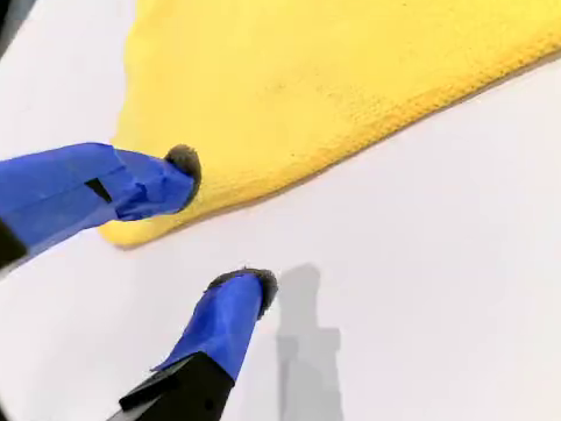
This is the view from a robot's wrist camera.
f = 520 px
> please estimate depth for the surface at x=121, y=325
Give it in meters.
approx. 0.221 m
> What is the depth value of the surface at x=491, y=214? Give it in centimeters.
approx. 12.2 cm
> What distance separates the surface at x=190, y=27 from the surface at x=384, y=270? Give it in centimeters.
approx. 16.3 cm
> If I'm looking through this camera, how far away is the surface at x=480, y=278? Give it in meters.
approx. 0.120 m
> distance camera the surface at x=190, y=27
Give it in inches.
approx. 9.7 in
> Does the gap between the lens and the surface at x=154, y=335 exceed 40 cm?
no
